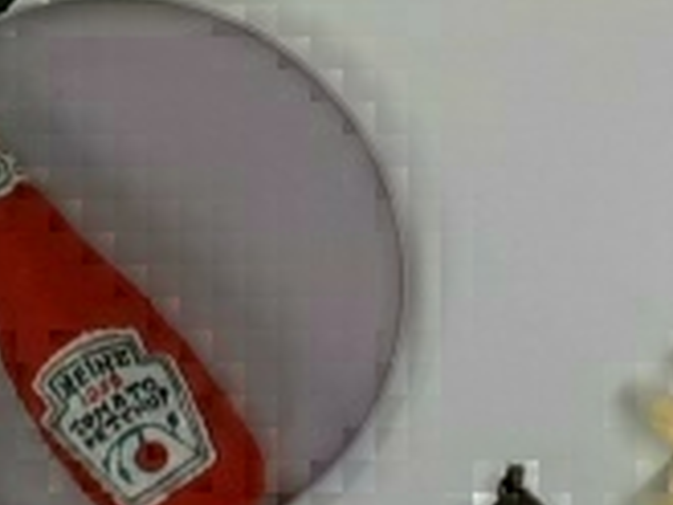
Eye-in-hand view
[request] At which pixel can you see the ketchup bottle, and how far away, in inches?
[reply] (83, 364), 20.8 inches
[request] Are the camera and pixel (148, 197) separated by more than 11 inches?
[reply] Yes
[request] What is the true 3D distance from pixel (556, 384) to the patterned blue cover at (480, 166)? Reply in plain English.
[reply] No patterned blue cover in view, so I can't say.
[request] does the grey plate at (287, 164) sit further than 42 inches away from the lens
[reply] No
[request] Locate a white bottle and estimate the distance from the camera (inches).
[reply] I can't spot any white bottle.
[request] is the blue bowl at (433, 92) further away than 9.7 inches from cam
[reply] I don't see the blue bowl anywhere in the frame.
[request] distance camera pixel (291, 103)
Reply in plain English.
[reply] Measured from the camera, pixel (291, 103) is 22.9 inches away.
